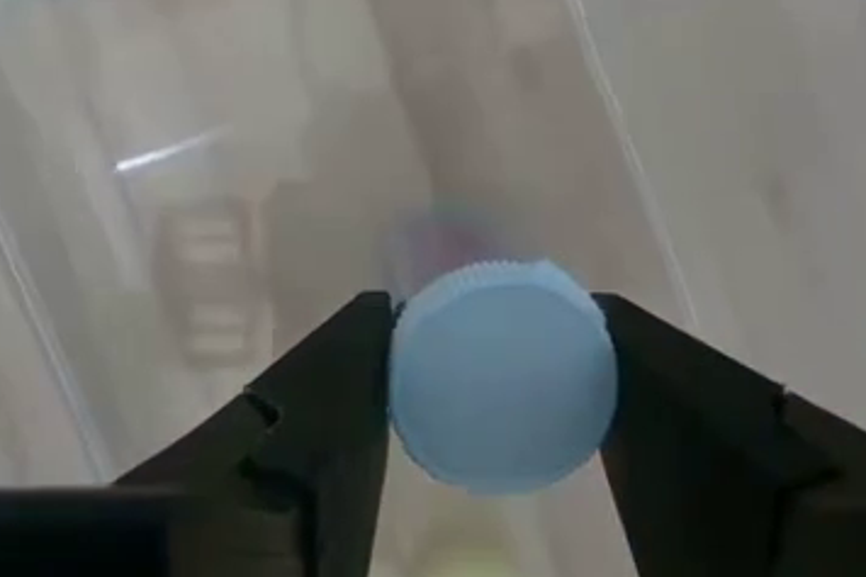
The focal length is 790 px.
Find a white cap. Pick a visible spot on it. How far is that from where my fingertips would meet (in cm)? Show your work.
Where the fingertips would meet: at (500, 324), depth ~ 10.9 cm
White cap: at (502, 344), depth ~ 8.9 cm
Forward = object depth - fingertip depth = 8.9 - 10.9 = -2.0 cm
Right of the fingertips ~ -0.2 cm
Down from the fingertips ~ -0.1 cm
Distance = sqrt(forward**2 + right**2 + down**2) = sqrt((-2.0)**2 + (-0.2)**2 + (-0.1)**2) = 2.0 cm
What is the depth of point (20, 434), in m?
0.15
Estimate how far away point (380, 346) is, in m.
0.09
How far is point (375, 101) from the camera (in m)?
0.15
